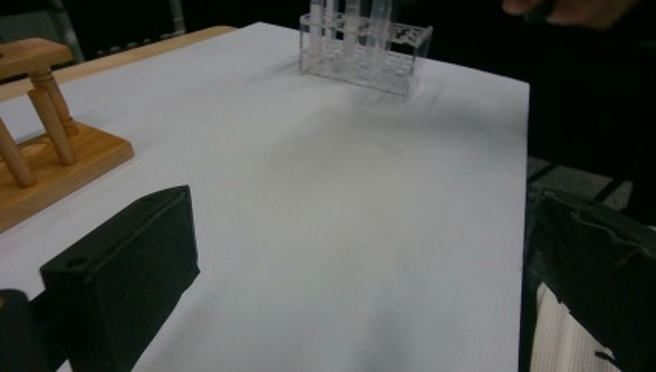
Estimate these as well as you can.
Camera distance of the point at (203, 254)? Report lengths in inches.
approx. 8.4 in
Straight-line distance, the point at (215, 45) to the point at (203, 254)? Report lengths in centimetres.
approx. 43.1 cm
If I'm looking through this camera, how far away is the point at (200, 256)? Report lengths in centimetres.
approx. 21.2 cm
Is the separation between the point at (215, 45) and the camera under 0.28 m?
no
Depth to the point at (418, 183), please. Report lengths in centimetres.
approx. 29.0 cm
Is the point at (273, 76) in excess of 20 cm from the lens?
yes
